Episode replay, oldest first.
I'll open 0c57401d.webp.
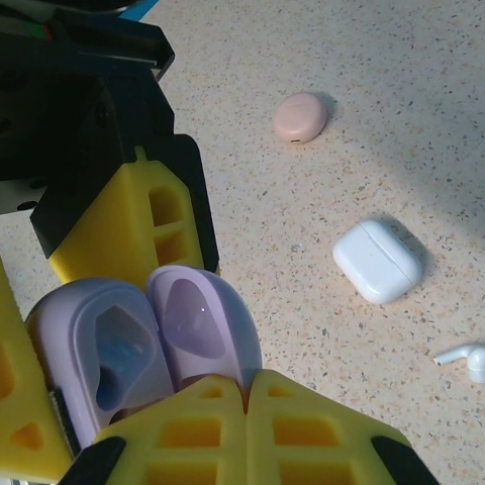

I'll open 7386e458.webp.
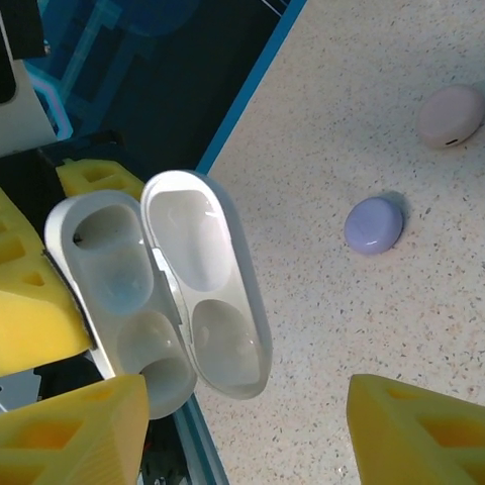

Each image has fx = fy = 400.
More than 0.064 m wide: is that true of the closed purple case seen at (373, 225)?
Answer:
No
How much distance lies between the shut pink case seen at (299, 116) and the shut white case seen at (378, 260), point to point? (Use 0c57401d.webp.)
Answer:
0.153 m
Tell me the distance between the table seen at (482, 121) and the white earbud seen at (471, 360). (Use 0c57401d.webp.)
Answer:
0.177 m
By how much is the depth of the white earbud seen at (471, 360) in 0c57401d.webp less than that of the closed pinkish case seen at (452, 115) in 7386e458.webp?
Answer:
0.060 m
